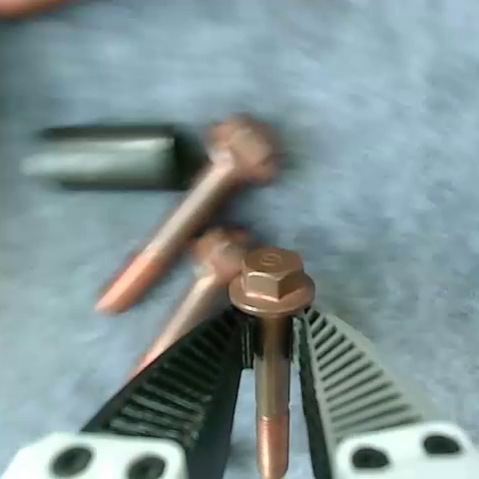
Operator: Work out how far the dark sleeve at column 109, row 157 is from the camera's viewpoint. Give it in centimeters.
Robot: Approx. 12.1 centimeters.
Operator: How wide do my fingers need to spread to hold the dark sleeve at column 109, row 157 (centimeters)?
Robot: Approx. 1.8 centimeters.
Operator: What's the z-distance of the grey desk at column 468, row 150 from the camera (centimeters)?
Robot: Approx. 11.6 centimeters.
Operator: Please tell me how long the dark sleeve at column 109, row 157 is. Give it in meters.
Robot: Approx. 0.051 meters.
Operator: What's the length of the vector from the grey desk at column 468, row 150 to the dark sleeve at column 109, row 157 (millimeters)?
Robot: Approx. 94 millimeters.
